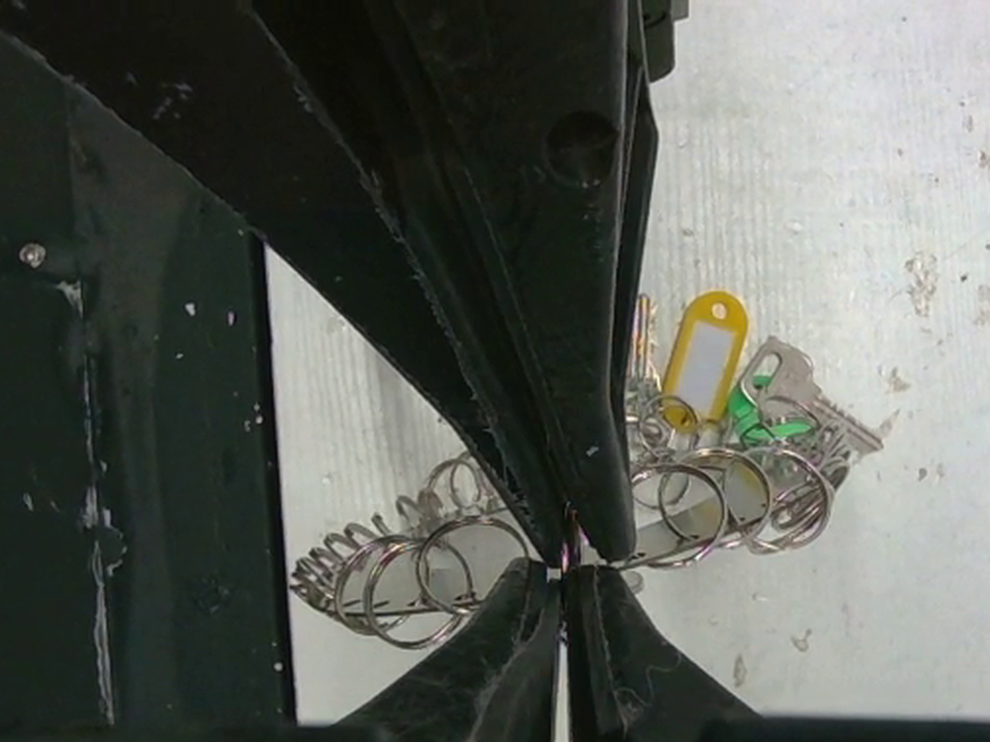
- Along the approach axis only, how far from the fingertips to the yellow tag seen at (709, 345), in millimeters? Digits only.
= 139
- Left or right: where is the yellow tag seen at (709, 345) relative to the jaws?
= right
